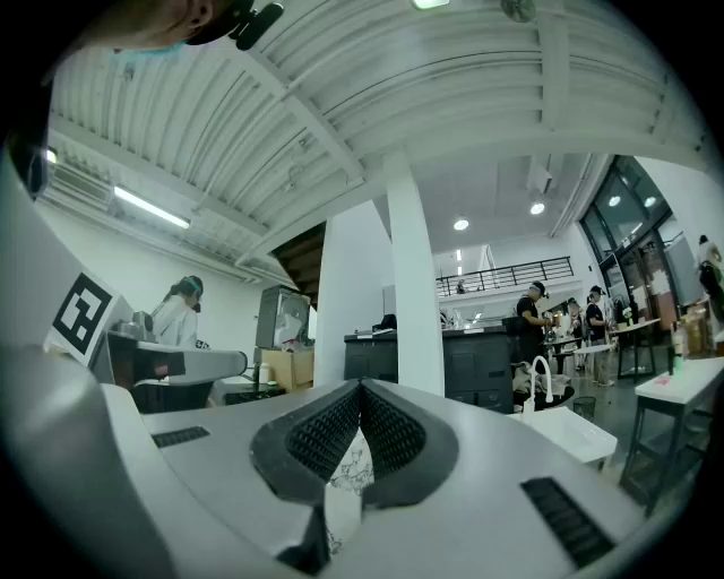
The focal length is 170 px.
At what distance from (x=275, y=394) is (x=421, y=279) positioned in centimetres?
135.8

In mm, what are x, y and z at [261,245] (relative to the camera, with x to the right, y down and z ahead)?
(-1526, -715, 2311)

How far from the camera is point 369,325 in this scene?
7.022ft

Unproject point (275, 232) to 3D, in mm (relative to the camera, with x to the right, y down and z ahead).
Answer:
(-1166, -812, 2059)

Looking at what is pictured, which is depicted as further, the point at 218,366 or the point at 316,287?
the point at 316,287

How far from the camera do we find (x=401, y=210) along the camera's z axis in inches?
42.75

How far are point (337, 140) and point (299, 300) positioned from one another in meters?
1.920

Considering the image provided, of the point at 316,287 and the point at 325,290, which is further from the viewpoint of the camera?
the point at 316,287

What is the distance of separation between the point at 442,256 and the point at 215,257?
24.288ft

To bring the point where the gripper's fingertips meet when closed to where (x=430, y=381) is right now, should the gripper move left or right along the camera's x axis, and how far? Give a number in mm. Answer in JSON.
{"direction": "right", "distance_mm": 322}

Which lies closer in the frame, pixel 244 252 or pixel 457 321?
pixel 457 321

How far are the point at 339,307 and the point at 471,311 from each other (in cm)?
545.9

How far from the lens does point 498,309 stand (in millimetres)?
4869

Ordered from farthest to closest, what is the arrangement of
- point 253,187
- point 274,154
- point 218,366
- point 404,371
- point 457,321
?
point 253,187
point 274,154
point 457,321
point 404,371
point 218,366

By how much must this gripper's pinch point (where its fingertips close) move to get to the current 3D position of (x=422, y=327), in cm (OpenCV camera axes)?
(30.3, 11.7, 70.6)

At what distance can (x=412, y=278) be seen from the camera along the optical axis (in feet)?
3.002

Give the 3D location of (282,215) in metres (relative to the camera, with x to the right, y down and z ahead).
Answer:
(-1.082, -1.045, 2.048)

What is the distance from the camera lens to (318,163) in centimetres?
142.0

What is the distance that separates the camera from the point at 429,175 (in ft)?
4.203

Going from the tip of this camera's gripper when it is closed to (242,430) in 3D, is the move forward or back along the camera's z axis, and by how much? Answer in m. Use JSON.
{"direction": "back", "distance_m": 0.065}

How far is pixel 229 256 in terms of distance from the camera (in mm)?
2836

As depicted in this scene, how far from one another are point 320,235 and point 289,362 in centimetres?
164.7

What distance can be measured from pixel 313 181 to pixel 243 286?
2.799 m

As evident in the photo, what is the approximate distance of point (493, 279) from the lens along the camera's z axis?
5.259m

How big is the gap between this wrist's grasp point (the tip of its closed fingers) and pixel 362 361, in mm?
1252

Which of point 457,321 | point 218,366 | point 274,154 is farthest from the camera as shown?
point 274,154

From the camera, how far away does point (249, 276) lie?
9.953ft
